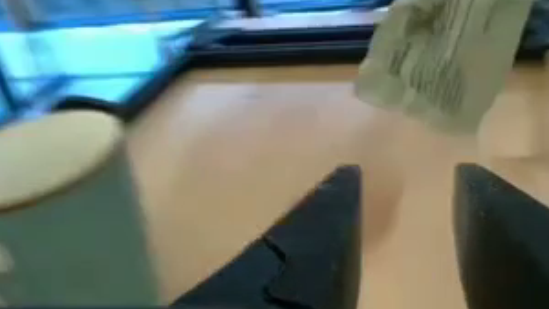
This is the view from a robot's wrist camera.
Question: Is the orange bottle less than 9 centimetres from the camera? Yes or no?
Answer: orange bottle not visible

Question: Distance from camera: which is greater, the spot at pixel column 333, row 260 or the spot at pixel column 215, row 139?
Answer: spot at pixel column 215, row 139

